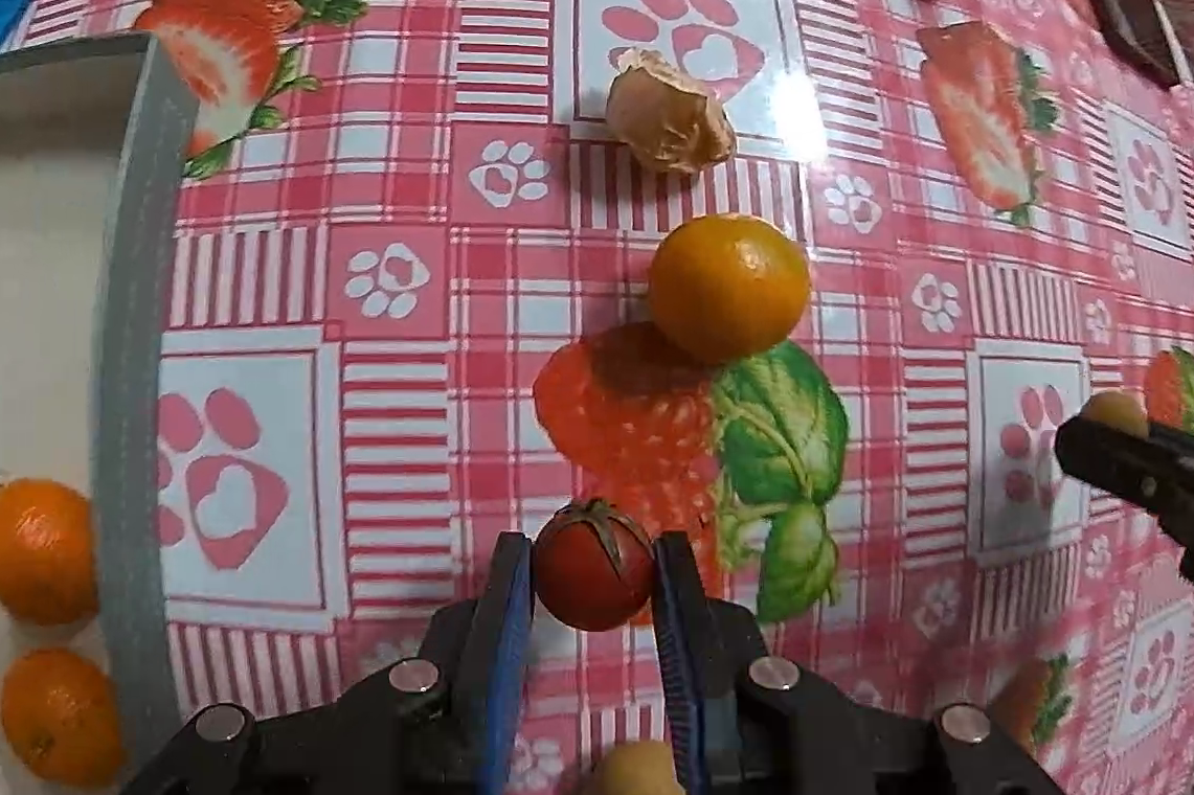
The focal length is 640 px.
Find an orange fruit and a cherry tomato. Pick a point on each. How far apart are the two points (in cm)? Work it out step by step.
Orange fruit: pixel (729, 285), depth ≈ 13.0 cm
Cherry tomato: pixel (595, 572), depth ≈ 10.7 cm
Difference in the image plane ≈ 6.0 cm
Depth difference = 13.0 − 10.7 = 2.3 cm
Straight-line distance = √(difference in the image plane² + depth difference²) = √(6.0² + 2.3²) = 6.4 cm
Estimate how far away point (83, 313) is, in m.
0.126
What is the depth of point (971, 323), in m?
0.177
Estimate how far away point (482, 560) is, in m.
0.145
